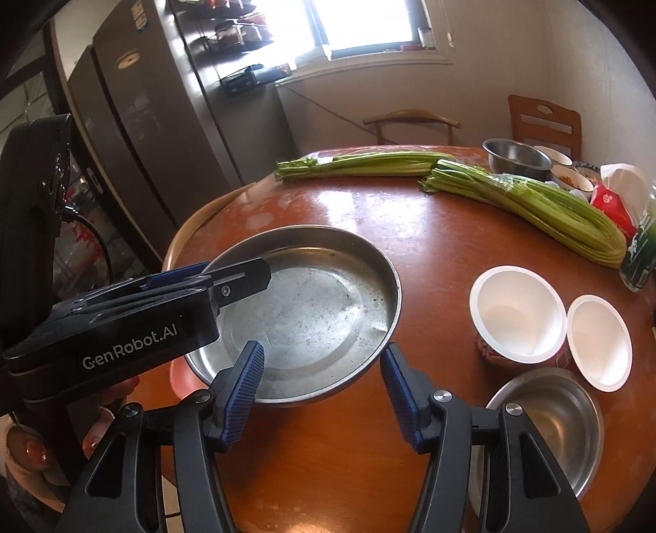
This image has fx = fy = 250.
1. From the camera, how far is the surface at 347,297? Roughly is fine.
16 cm
2. From where this photo was taken, how far away is the surface at 372,324? Roughly is fine.
14 cm
3. Give me the range from the camera to the surface at 419,127. Roughly is fine.
105 cm
4. which is nearer, the surface at 275,438 or the surface at 331,216
The surface at 275,438
5. How far from the surface at 419,127 is the surface at 215,413? Roughly is fine.
138 cm
